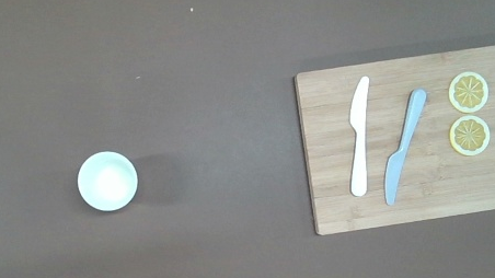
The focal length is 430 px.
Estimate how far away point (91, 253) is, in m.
0.63
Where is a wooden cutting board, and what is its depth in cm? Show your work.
Position in the image: (442, 183)
Endpoints: (405, 59), (428, 218)
Apparent size = sqrt((428 - 405)**2 + (218 - 59)**2) = 161 px
Real size ~ 23.7 cm
Distance from the camera = focal length * real size / apparent size = 430 * 23.7 / 161 = 63.3 cm
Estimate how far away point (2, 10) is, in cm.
61.9
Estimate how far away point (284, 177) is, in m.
0.63
